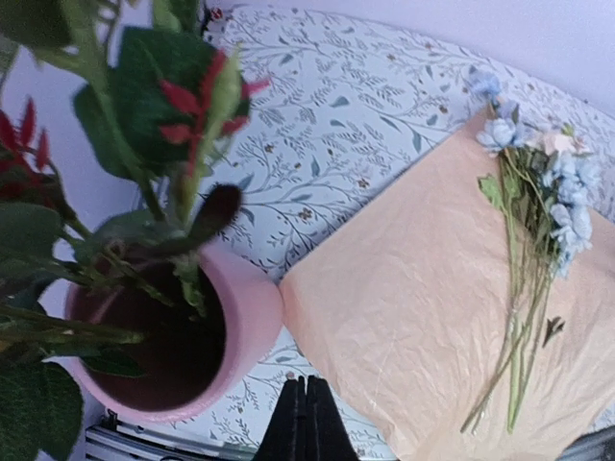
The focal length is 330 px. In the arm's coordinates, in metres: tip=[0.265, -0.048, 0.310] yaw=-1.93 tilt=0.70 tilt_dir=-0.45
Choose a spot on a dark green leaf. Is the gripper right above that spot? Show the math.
Dark green leaf: pixel (113, 362)
Going straight down, the gripper lands at: (288, 330)
Offset right in the picture ≈ -0.082 m
Offset up in the picture ≈ -0.002 m
Picture right, in the arm's axes = (cos(yaw), sin(yaw)) = (cos(-1.93), sin(-1.93)) = (-0.352, -0.936)
Picture up, in the arm's axes = (-sin(yaw), cos(yaw)) = (0.936, -0.352)
Move = offset right × picture right + offset up × picture up = -0.082 × (-0.352, -0.936) + (-0.002) × (0.936, -0.352) = (0.027, 0.077) m
Goal = tip + move = (0.265, -0.048) + (0.027, 0.077) = (0.292, 0.029) m
Distance to move = √(0.027² + 0.077²) = 0.082 m
Lined up (within 0.02 m)? 0.082 ≥ 0.02, so no
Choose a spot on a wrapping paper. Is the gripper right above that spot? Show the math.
Wrapping paper: pixel (396, 311)
Going straight down, the gripper lands at: (288, 330)
Offset right in the picture ≈ 0.130 m
Offset up in the picture ≈ 0.019 m
Picture right, in the arm's axes = (cos(yaw), sin(yaw)) = (cos(-1.93), sin(-1.93)) = (-0.352, -0.936)
Picture up, in the arm's axes = (-sin(yaw), cos(yaw)) = (0.936, -0.352)
Move = offset right × picture right + offset up × picture up = 0.130 × (-0.352, -0.936) + 0.019 × (0.936, -0.352) = (-0.028, -0.128) m
Goal = tip + move = (0.265, -0.048) + (-0.028, -0.128) = (0.237, -0.176) m
Distance to move = √((-0.028)² + (-0.128)²) = 0.131 m
Lined up (within 0.02 m)? 0.131 ≥ 0.02, so no
